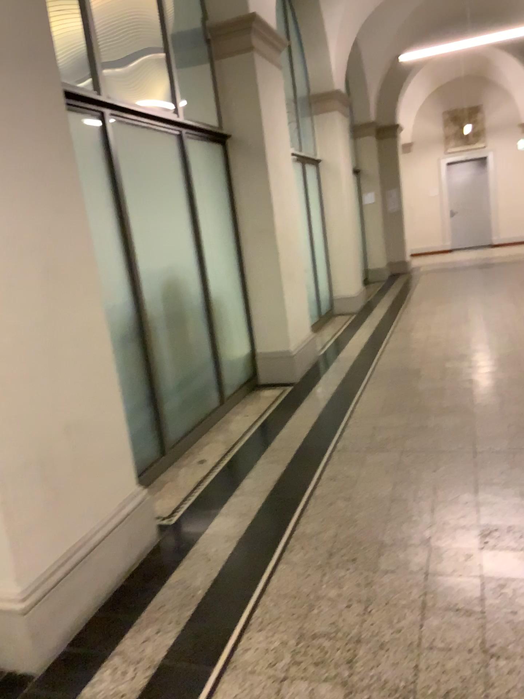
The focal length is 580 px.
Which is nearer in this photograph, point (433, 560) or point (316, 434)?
point (433, 560)

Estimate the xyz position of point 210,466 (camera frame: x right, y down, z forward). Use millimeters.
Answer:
(-314, 775, 3604)

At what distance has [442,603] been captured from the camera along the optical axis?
6.84 feet

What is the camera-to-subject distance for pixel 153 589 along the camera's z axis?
2.39 metres

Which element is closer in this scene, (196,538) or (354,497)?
(196,538)

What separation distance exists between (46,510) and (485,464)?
2.23 meters

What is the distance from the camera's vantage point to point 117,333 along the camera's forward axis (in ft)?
10.7

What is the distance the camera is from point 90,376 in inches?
95.7

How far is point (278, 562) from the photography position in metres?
2.48

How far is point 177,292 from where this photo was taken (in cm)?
399

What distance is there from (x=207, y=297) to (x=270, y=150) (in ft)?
4.91

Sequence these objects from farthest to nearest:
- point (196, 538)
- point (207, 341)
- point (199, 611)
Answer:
1. point (207, 341)
2. point (196, 538)
3. point (199, 611)

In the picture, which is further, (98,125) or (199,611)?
(98,125)

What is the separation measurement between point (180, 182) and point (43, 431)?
2.45 m

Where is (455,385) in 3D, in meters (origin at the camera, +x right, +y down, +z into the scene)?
(1.51, 0.34, 4.52)

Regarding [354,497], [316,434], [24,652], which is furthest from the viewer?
[316,434]

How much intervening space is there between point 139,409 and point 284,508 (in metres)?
1.04

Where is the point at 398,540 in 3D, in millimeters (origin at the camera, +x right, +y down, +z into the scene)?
(596, 861, 2518)

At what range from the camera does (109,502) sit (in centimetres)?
250

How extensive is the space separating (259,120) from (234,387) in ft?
7.41

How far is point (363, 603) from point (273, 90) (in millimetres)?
4208

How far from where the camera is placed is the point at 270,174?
500cm

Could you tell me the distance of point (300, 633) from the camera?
6.65 feet
